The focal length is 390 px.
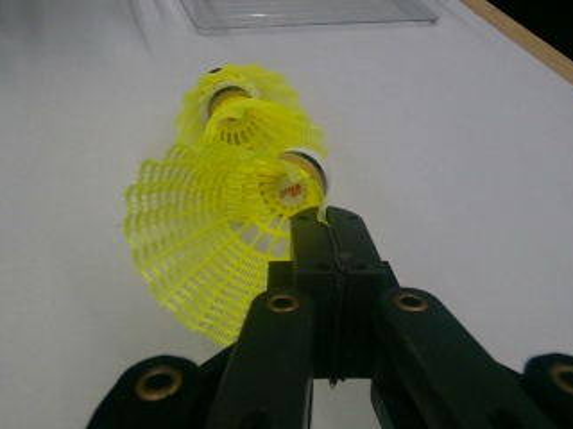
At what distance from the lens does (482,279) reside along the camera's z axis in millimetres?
201

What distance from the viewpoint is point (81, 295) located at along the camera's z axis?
16.2 centimetres

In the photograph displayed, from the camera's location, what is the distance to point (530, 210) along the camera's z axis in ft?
0.795

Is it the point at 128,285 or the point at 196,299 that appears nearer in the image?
the point at 196,299

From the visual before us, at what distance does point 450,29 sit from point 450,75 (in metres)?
0.093

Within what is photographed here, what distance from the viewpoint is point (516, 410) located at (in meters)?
0.048

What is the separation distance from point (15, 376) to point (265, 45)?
271mm

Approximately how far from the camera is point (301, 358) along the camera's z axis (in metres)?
0.058

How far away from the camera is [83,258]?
0.172 meters

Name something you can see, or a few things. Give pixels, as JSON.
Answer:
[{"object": "tray", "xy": [307, 13]}]

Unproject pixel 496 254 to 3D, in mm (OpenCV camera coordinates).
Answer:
(117, 22, 214)

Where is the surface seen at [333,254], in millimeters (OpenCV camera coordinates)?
(11, 9, 88)

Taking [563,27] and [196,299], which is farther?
[563,27]

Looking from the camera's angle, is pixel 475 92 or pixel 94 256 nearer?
pixel 94 256

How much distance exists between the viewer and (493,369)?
55mm

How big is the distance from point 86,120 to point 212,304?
0.149 m

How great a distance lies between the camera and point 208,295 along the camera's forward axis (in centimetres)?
14.7

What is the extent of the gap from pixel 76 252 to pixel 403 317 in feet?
0.510
